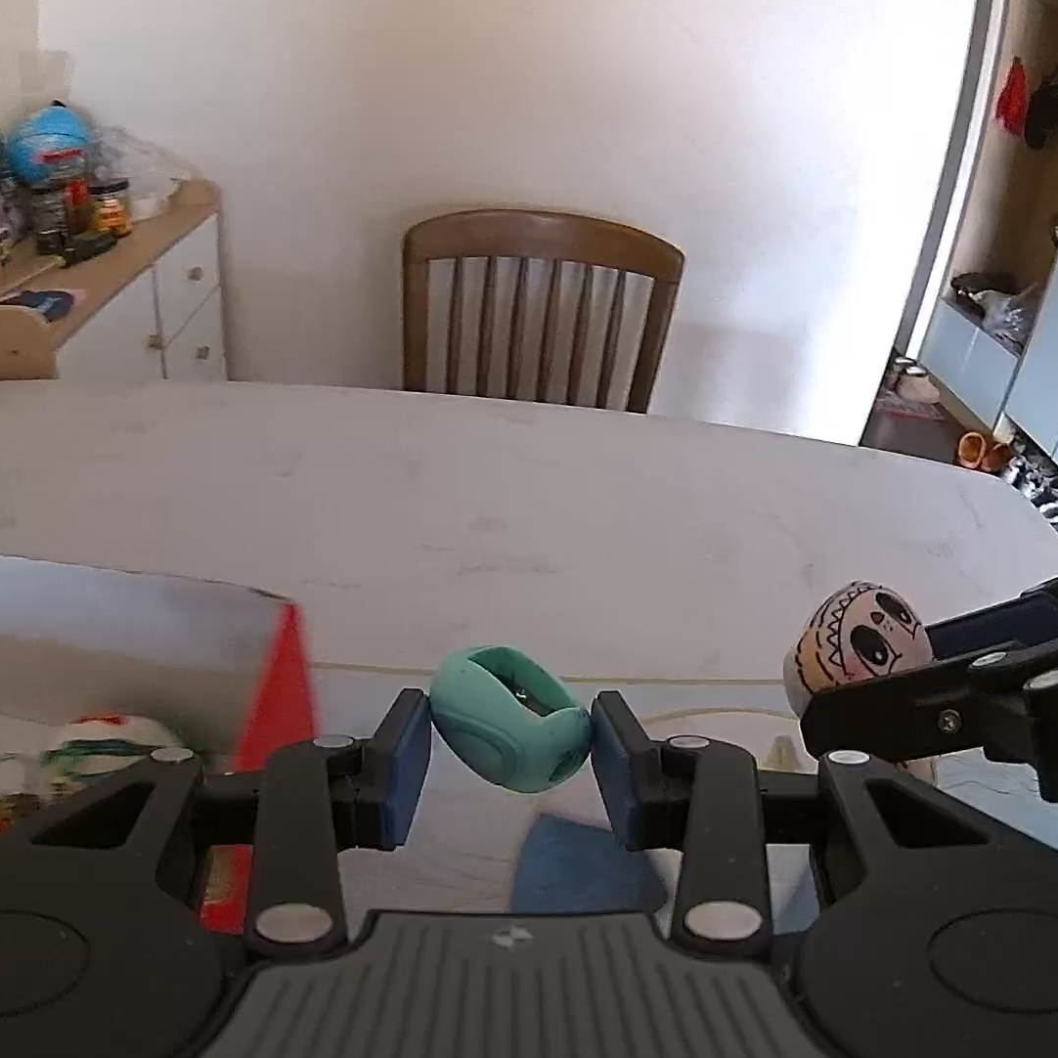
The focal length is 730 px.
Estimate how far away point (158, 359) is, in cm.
89.5
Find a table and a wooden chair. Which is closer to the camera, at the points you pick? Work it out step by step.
Table: at (519, 506), depth ≈ 50.4 cm
Wooden chair: at (544, 310), depth ≈ 118.3 cm
Comparison: 50.4 < 118.3
Closer to the camera: table
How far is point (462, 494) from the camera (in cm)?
50.8
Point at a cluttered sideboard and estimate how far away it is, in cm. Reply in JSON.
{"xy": [128, 273], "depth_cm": 76.8}
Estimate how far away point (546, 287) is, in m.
1.161
